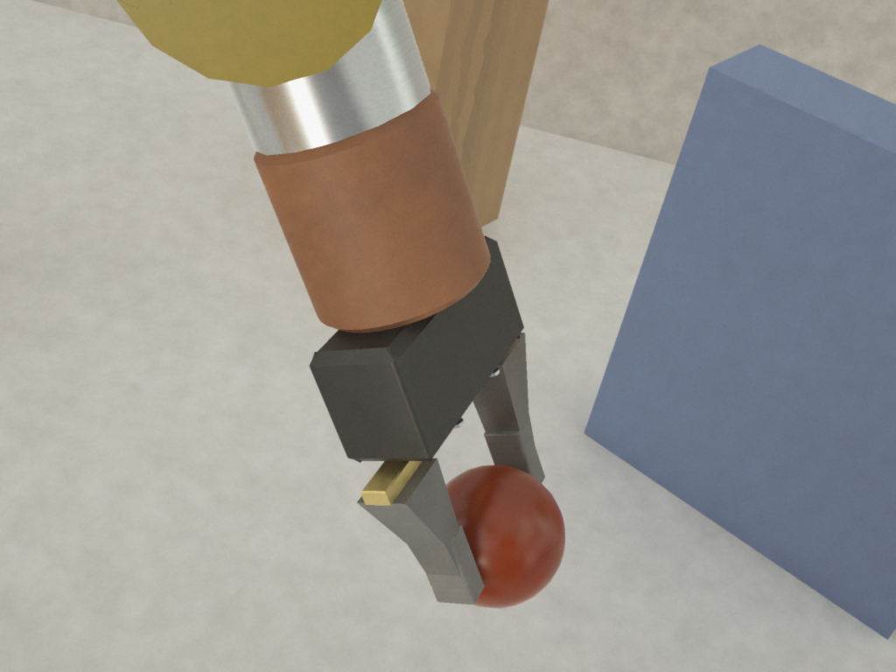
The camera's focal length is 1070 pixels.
Question: What is the distance between the point at [153, 458] and the ball at [508, 531], measured point to point, in metres?
Answer: ~1.88 m.

Question: how far is it the point at [435, 62] to the point at [376, 218]
(Unit: metres)
Answer: ~2.24 m.

Question: I'd like the distance from the camera to the ball at [508, 531]. (Unit: metres)
Answer: ~0.40 m.

Question: Which has more distance from the camera: the point at [584, 619] or the point at [435, 62]?
Answer: The point at [435, 62].

Question: Can you measure the point at [188, 555] to the point at [479, 205], in metres?
Answer: ~1.38 m.

Question: Which is nearest the camera out of the point at [479, 205] and the point at [376, 218]?
Answer: The point at [376, 218].

Question: The point at [188, 555] or the point at [407, 136]: which one is nearer the camera?
Answer: The point at [407, 136].

